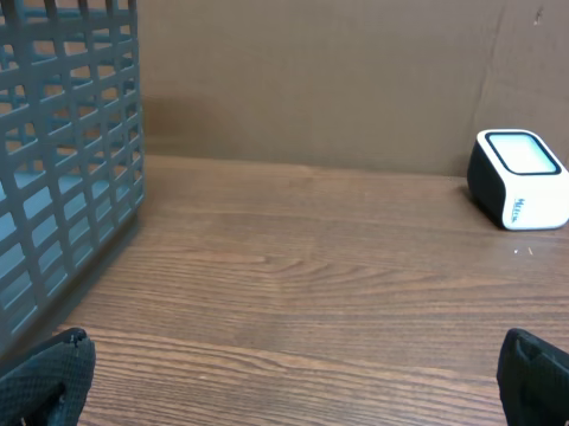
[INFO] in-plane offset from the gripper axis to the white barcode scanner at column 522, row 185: 263 mm to the right and 90 mm down
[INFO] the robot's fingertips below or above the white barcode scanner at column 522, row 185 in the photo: below
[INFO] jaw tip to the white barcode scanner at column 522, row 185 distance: 437 mm
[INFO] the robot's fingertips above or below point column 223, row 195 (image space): below
